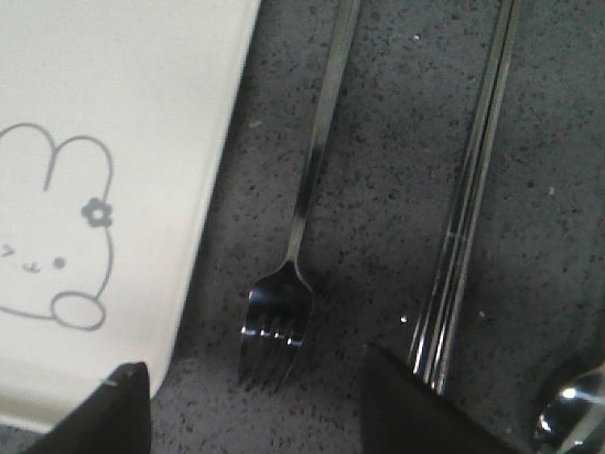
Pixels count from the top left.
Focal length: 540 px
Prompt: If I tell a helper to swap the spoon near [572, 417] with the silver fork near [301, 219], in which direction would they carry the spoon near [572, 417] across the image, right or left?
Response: left

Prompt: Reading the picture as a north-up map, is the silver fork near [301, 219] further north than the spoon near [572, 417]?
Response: yes

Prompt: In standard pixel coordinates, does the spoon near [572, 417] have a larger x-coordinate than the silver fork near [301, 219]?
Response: yes

